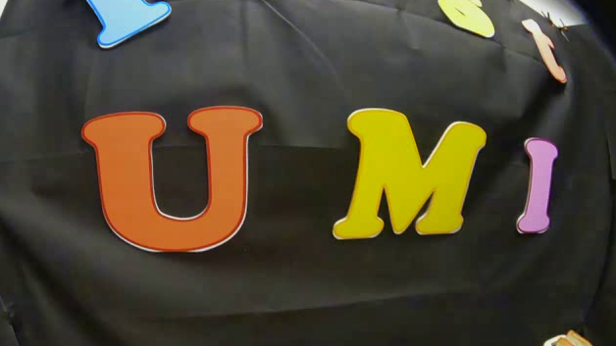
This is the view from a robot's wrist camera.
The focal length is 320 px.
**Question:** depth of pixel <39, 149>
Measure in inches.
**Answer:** 16.6

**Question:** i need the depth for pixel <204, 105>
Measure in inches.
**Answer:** 19.6

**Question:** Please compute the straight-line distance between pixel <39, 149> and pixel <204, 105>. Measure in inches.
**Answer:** 12.7

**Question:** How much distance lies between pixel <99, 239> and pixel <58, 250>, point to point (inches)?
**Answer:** 3.6

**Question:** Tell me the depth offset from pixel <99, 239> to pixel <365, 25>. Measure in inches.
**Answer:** 3.6

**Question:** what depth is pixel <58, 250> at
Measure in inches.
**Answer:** 16.6

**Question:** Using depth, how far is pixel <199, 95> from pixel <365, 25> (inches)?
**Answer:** 13.9

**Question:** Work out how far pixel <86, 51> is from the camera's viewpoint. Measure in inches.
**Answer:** 17.6

